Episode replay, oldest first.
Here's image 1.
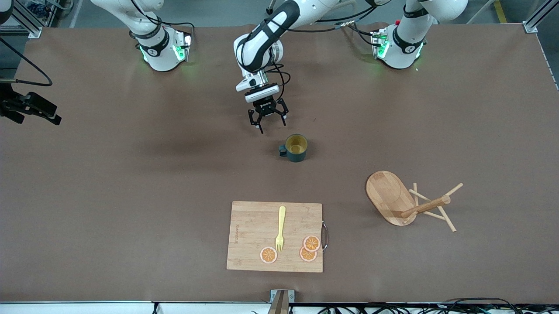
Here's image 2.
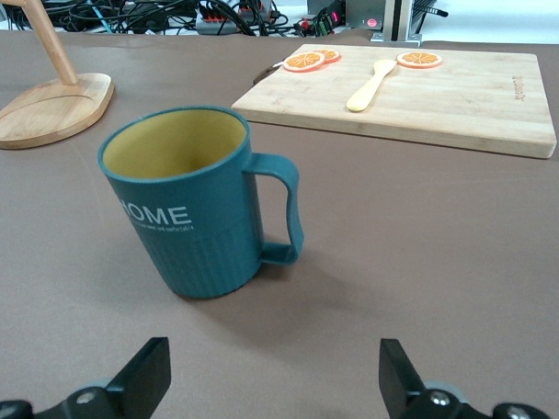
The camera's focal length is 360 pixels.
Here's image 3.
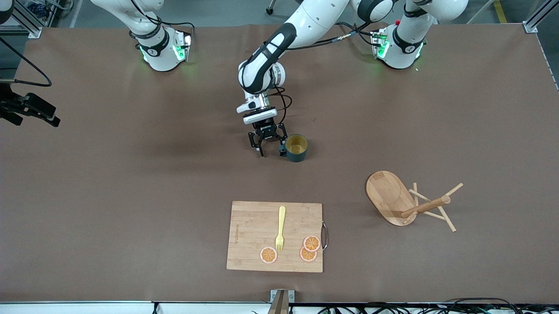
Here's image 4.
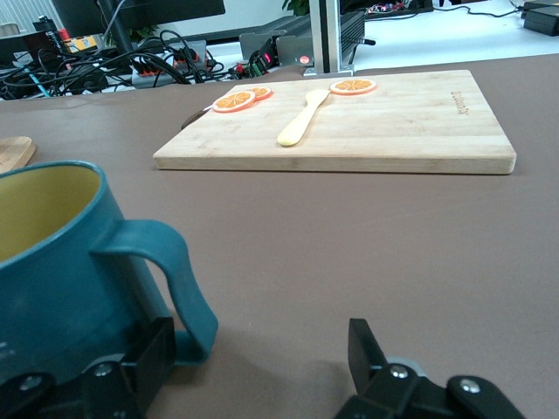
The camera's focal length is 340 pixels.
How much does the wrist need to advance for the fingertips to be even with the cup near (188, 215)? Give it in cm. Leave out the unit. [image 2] 2.5
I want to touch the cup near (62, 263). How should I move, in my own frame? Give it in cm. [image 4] 6.1 left, 5.1 up, 5.1 back
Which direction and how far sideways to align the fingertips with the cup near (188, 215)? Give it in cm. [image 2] 4.6 left
